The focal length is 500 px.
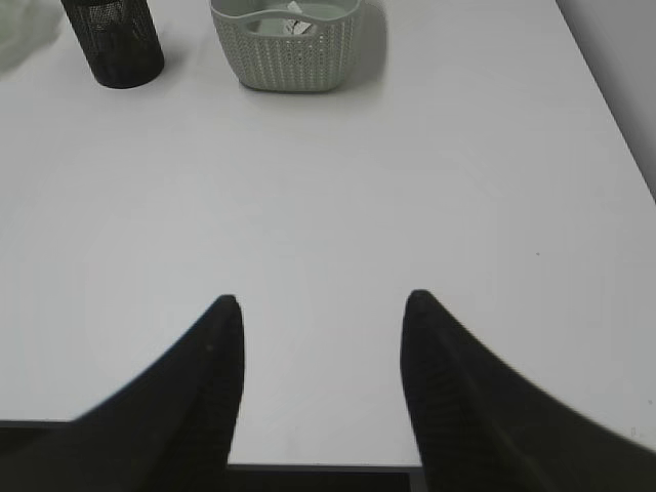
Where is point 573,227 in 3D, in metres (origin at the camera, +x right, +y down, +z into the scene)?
(0.197, 0.000, 0.412)

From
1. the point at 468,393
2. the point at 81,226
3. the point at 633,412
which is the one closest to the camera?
the point at 468,393

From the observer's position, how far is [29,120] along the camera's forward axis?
1.679ft

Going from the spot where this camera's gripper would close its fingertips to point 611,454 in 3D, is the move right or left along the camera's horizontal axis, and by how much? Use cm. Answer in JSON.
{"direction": "right", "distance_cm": 3.5}

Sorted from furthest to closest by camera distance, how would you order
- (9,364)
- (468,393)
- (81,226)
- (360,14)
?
(360,14) > (81,226) > (9,364) > (468,393)

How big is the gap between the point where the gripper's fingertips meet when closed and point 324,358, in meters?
0.236

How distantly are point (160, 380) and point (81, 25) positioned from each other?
20.34 inches

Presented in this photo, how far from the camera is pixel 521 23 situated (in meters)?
0.592

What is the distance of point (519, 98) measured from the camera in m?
0.511

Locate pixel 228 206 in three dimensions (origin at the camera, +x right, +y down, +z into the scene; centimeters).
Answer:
(-8.9, -1.8, 43.5)

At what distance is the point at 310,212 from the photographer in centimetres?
42.8

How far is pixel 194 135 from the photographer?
493 millimetres

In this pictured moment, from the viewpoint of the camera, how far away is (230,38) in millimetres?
482

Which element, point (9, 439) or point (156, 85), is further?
point (156, 85)

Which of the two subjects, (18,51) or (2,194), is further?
(18,51)

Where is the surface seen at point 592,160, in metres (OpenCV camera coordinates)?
(0.236, -0.060, 0.456)

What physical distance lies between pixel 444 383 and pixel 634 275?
0.361 m

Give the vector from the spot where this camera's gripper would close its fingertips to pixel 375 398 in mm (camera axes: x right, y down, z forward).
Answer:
(31, 87, 210)

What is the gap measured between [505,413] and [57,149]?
0.513 m

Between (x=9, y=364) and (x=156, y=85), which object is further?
(x=156, y=85)

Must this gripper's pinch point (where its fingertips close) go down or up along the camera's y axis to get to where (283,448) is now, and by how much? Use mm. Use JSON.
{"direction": "down", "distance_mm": 112}

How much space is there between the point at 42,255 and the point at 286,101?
26.6 centimetres

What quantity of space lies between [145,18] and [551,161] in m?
0.422

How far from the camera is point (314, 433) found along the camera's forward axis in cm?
31.9

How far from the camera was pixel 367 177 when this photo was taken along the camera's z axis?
0.452 m

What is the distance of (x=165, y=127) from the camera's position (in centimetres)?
50.0

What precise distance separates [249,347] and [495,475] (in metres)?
0.305
